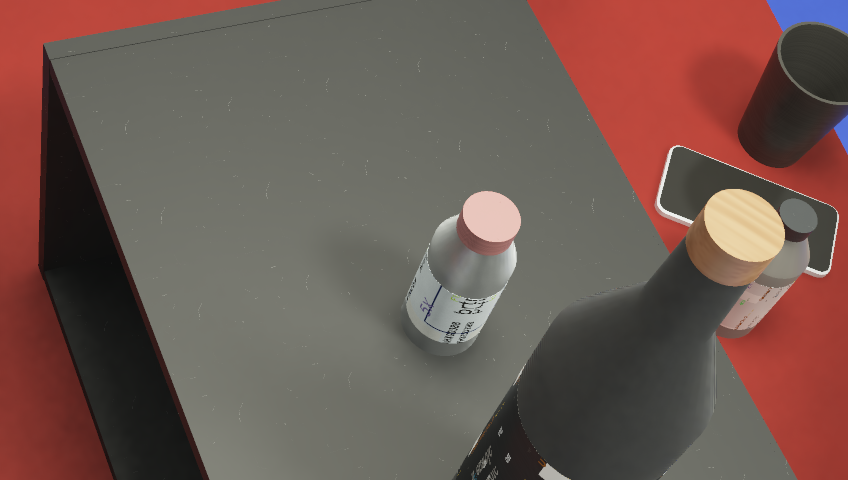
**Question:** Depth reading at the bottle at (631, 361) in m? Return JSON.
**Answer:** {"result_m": 0.56}

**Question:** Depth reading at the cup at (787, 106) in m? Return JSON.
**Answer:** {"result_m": 1.20}

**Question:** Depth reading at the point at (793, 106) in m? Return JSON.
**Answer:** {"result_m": 1.20}

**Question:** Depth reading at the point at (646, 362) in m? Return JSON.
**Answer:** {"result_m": 0.56}

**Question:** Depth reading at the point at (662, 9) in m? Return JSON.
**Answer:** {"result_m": 1.35}

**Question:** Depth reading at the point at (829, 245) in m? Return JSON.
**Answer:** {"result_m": 1.23}

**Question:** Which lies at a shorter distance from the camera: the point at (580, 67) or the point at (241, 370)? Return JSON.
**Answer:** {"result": "point at (241, 370)"}

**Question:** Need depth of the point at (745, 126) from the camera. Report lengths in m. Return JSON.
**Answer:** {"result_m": 1.27}

